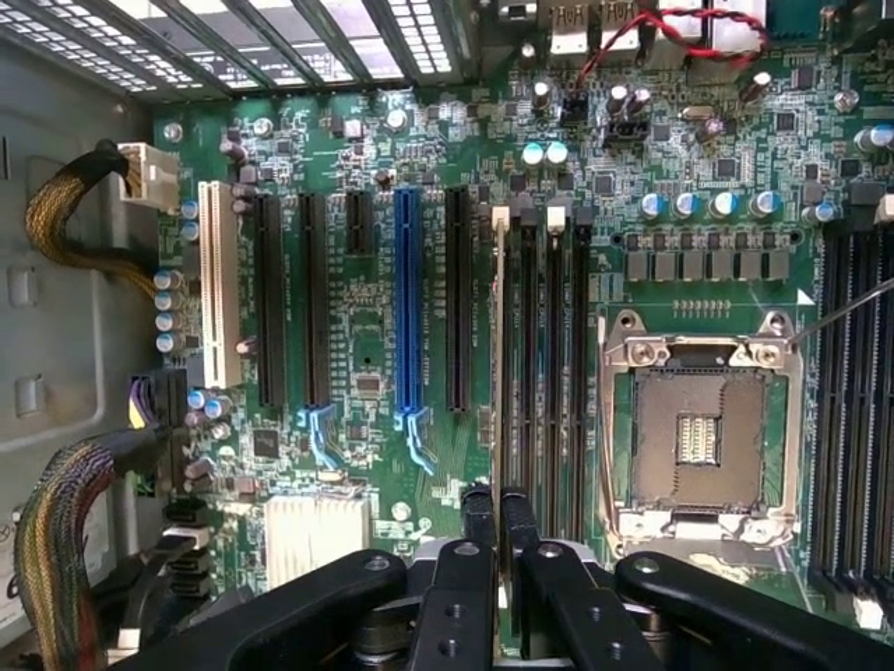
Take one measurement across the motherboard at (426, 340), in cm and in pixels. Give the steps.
Real span ≈ 29.3 cm
Edges: (158, 340), (884, 340)
Apparent span = 884 - 158 = 726 px
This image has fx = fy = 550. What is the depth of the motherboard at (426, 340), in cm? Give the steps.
Depth = focal length · real span / apparent span = 550 · 29.3 / 726 = 22.2 cm
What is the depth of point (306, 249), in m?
0.227
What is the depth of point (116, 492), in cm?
23.5
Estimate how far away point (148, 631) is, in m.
0.218
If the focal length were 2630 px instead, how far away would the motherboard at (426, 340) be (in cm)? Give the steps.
Depth = focal length · real span / apparent span = 2630 · 29.3 / 726 = 106.1 cm
